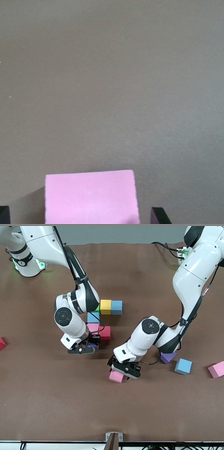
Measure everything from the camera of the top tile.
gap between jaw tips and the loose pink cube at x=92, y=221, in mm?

The fingertips are 15 mm from the loose pink cube at x=92, y=221.

